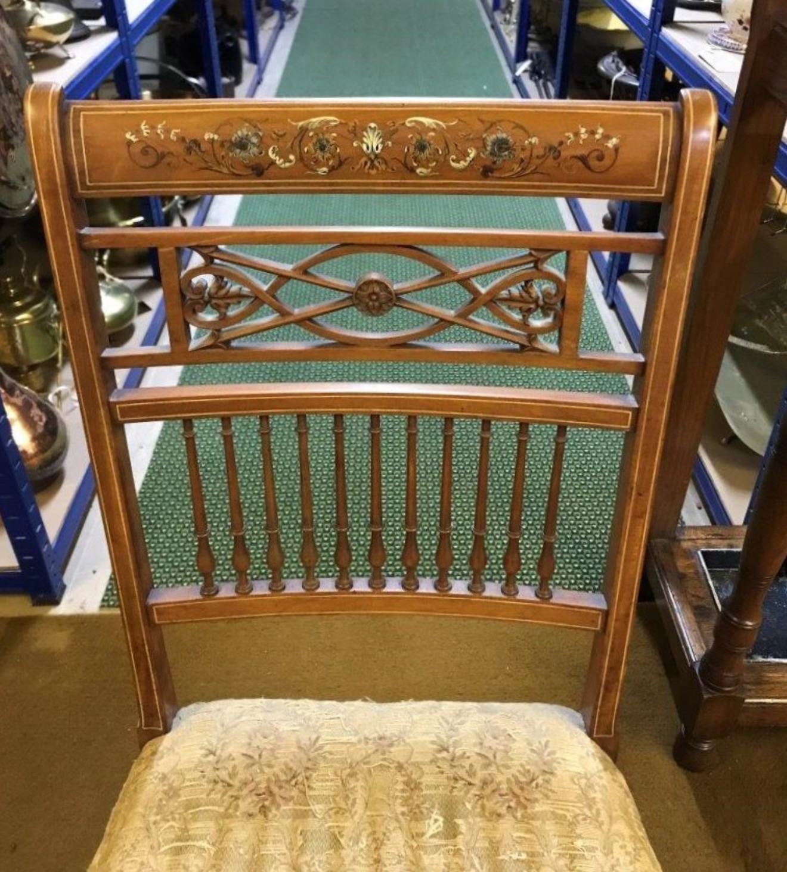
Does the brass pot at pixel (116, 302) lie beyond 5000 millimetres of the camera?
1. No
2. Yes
1.
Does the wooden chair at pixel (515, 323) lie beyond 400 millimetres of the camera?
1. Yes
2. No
1.
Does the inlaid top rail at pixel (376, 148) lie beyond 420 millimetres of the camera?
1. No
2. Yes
2.
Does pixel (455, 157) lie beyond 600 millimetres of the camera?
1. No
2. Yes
2.
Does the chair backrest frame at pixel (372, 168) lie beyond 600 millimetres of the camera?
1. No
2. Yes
2.
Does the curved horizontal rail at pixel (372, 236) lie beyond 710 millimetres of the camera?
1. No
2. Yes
2.
